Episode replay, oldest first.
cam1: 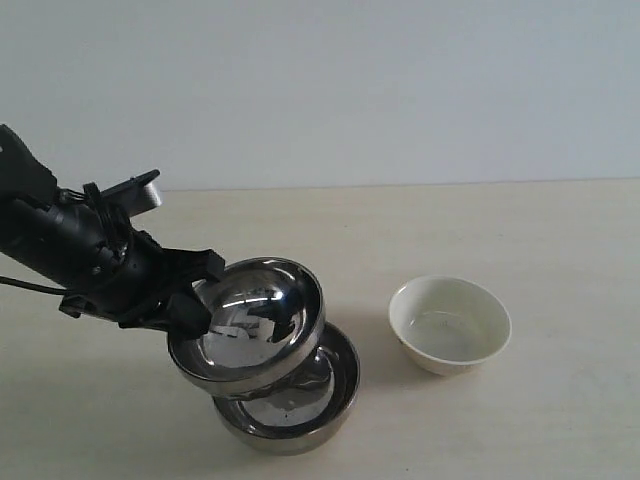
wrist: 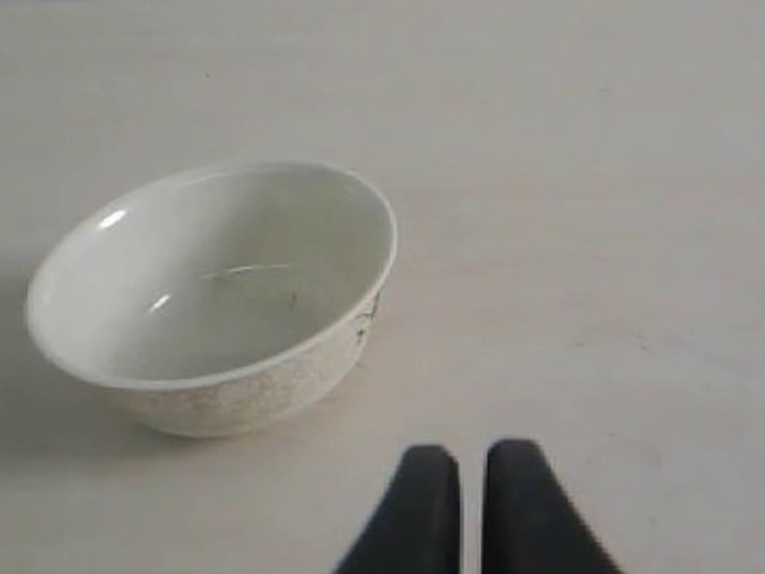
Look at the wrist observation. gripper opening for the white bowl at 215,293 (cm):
12
